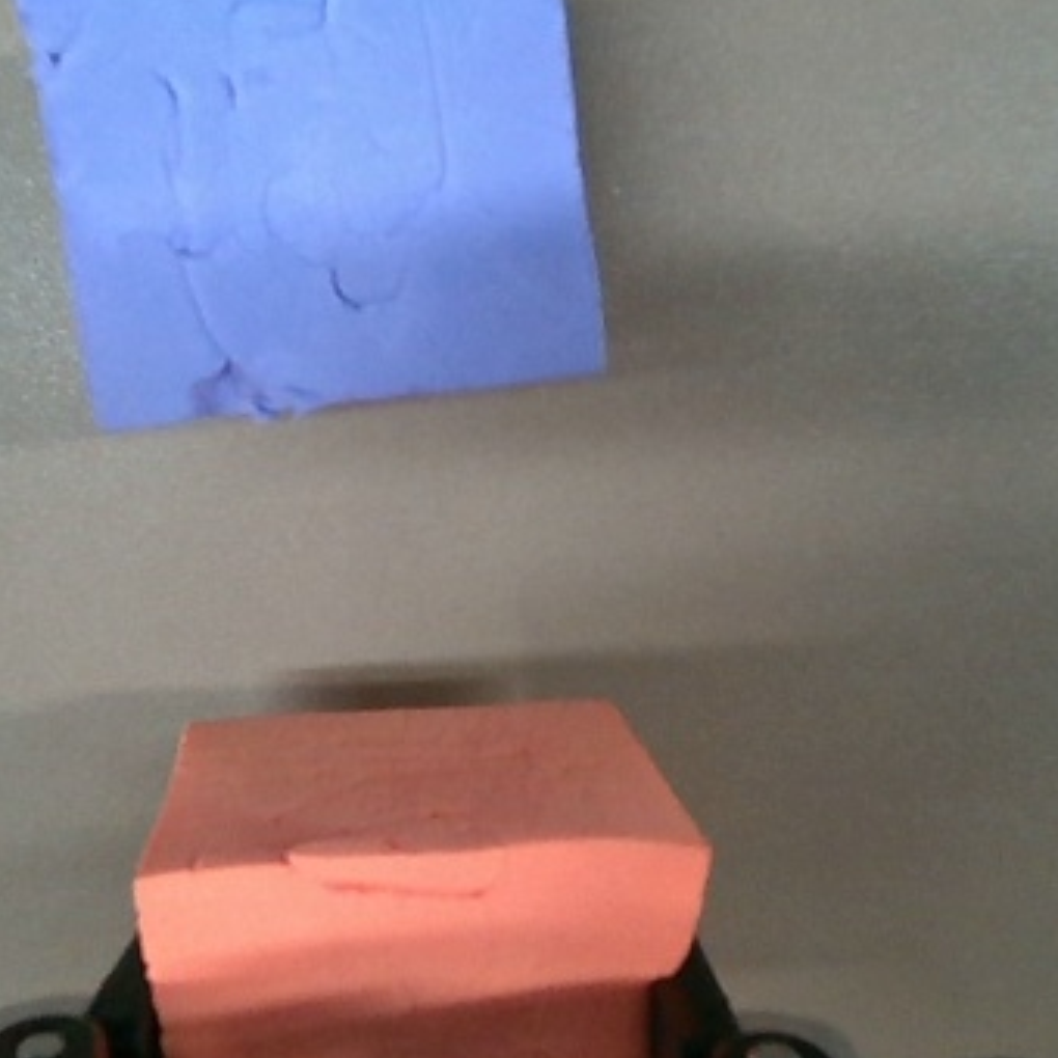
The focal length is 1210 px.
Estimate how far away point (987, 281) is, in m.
0.198
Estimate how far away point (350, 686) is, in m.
0.207
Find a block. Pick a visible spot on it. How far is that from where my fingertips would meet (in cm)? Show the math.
Where the fingertips would meet: at (425, 989), depth ≈ 16.4 cm
Block: at (309, 91), depth ≈ 13.4 cm
Ahead = object depth - fingertip depth = 13.4 - 16.4 = -3.0 cm
Right of the fingertips ≈ -1.1 cm
Down from the fingertips ≈ -11.1 cm
Distance = √(ahead² + right² + down²) = √((-3.0)² + (-1.1)² + (-11.1)²) = 11.6 cm
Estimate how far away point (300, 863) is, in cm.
12.4
